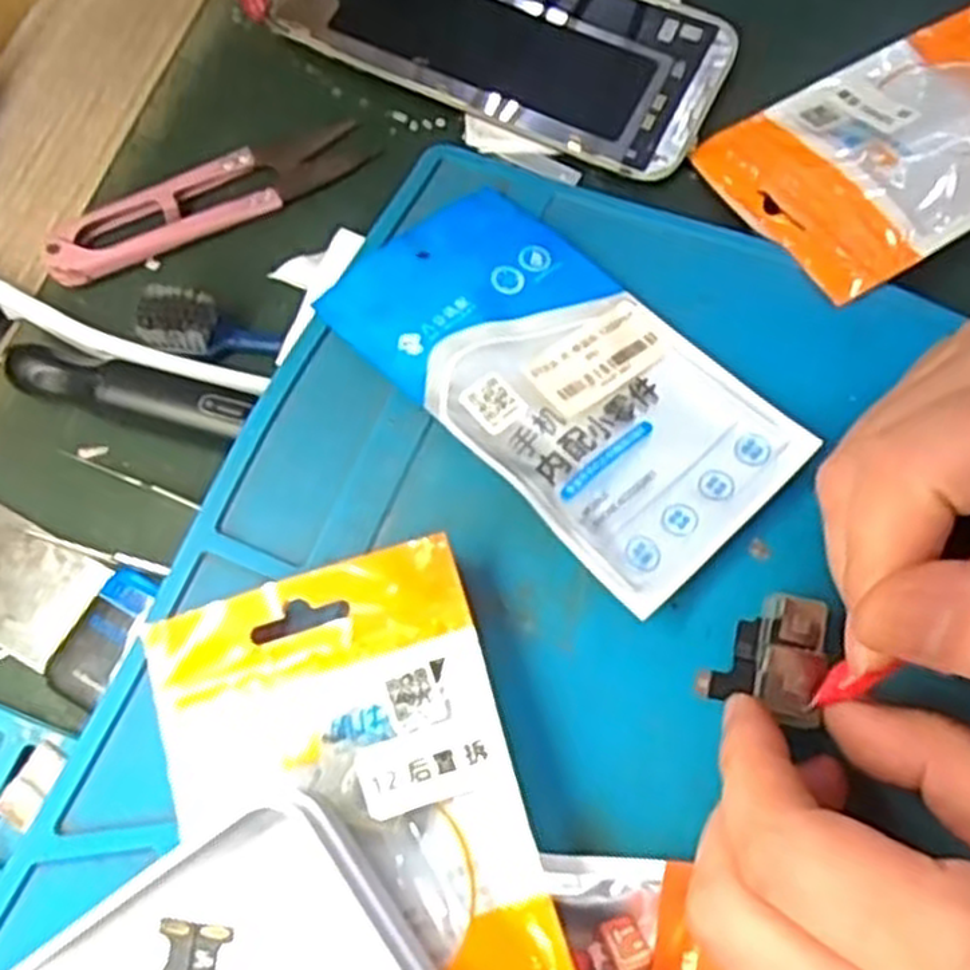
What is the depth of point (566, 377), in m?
0.25
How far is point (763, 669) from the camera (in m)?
0.23
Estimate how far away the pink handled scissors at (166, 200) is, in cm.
29.0
